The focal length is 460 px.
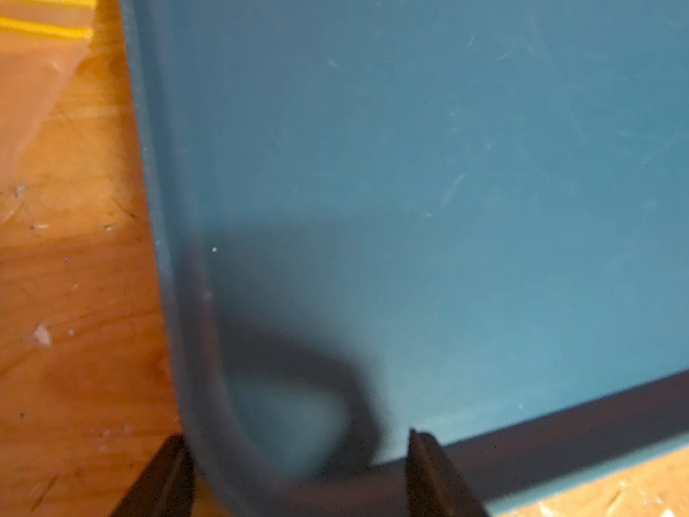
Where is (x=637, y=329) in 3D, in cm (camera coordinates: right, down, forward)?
(7.5, 1.6, 13.3)

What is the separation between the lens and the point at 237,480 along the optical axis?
10.0cm

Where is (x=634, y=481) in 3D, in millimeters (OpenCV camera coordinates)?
(73, 52, 136)

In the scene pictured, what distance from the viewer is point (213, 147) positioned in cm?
10.4

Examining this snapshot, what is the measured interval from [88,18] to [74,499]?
9.9 cm

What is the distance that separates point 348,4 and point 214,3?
3.4cm

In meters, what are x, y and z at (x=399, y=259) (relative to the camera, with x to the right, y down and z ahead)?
(0.012, -0.001, 0.114)

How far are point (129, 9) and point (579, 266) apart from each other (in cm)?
12.6

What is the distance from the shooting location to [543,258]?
0.12 meters

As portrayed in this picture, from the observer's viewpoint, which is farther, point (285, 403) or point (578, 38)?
point (578, 38)

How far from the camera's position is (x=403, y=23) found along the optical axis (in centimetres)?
11.7

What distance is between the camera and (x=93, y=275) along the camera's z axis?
98mm

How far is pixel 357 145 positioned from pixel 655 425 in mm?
98

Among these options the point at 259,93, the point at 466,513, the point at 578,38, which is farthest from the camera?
the point at 578,38

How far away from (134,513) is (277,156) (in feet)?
0.23

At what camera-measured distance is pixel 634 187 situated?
0.435 ft

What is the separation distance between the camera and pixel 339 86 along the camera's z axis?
111 millimetres

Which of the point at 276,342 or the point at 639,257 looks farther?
the point at 639,257

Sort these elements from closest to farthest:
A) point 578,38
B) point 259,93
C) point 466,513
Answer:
point 466,513 < point 259,93 < point 578,38

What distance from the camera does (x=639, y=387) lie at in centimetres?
13.3

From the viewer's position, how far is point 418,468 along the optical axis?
89mm

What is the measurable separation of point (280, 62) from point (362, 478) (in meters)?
0.09

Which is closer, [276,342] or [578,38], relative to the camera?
[276,342]
